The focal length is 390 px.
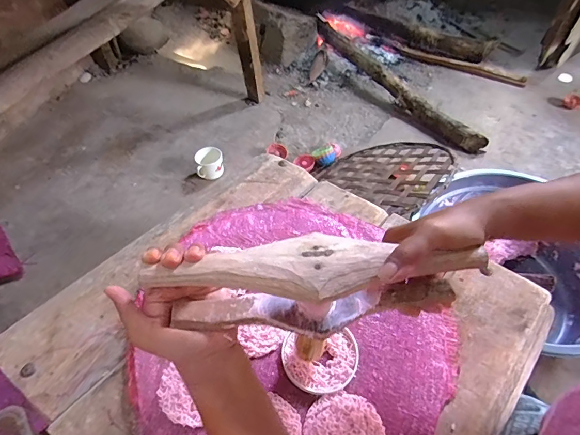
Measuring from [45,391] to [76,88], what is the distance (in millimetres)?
1339

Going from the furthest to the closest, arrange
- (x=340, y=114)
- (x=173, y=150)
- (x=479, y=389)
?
(x=340, y=114), (x=173, y=150), (x=479, y=389)

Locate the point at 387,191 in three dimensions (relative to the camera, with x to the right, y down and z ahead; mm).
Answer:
(228, -61, 907)

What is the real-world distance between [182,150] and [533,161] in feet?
3.587

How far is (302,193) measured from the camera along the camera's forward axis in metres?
0.664

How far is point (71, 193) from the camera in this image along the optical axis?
108.8 centimetres

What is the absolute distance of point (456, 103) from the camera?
4.442 ft

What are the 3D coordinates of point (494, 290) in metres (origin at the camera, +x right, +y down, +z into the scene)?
(0.278, 0.099, 0.526)

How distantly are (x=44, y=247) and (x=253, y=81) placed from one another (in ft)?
2.679

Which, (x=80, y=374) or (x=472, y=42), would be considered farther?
(x=472, y=42)

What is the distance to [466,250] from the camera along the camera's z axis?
331 millimetres

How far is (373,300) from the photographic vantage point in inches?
14.69

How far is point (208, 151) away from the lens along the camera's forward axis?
1.083 meters

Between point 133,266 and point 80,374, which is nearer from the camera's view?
point 80,374

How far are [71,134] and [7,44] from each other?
0.313 m

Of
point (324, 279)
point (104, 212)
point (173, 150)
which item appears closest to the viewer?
point (324, 279)

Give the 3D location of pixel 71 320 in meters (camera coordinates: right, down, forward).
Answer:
(-0.277, 0.130, 0.491)

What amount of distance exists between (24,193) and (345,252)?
1.108 m

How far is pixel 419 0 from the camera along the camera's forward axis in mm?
1644

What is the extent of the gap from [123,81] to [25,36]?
320mm

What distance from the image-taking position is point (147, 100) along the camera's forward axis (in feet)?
4.565

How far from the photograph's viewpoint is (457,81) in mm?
1433
